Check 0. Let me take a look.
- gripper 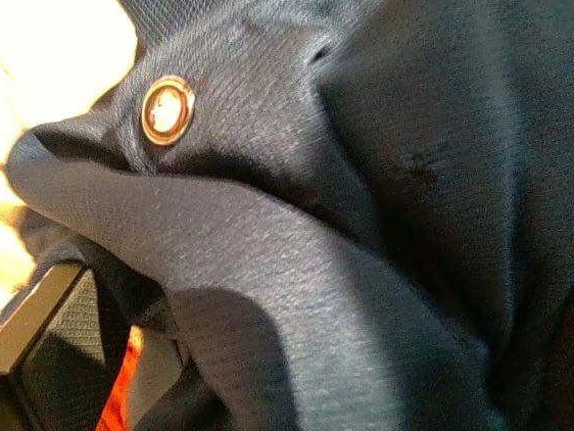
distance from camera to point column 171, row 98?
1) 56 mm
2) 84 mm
2) 84 mm
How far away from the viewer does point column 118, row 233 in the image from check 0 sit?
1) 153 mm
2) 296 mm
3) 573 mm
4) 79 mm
4) 79 mm
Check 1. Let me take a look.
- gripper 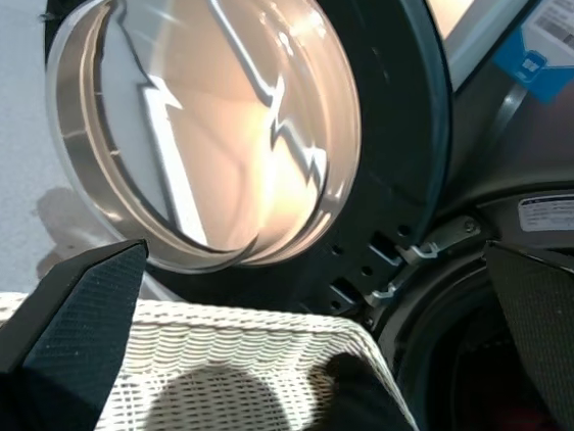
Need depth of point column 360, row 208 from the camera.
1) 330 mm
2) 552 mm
1) 330 mm
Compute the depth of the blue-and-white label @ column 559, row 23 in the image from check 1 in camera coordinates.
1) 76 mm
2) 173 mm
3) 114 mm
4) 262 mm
4) 262 mm
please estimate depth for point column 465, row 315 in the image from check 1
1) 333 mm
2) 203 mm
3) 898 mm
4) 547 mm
1) 333 mm
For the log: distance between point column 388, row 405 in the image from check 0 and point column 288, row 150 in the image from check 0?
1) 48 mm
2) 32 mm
1) 48 mm
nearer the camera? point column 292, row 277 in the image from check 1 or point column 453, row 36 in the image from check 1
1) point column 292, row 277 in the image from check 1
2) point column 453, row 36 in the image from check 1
2) point column 453, row 36 in the image from check 1
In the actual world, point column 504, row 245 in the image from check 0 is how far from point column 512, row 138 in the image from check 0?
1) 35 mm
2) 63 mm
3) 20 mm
3) 20 mm
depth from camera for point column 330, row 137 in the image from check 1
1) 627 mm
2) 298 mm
2) 298 mm
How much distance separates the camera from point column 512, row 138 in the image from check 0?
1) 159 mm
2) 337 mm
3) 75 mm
3) 75 mm
